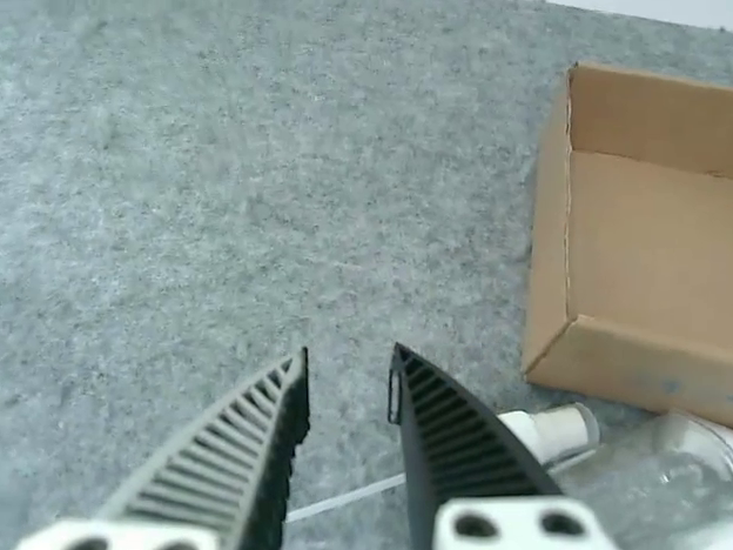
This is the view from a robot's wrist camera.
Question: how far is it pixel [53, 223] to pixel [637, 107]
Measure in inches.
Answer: 13.5 inches

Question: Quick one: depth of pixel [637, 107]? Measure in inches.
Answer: 12.3 inches

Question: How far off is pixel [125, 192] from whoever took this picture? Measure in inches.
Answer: 12.4 inches

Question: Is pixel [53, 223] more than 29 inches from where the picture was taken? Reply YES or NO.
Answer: NO

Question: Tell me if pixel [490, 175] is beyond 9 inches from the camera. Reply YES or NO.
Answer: YES

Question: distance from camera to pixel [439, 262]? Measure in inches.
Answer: 11.6 inches

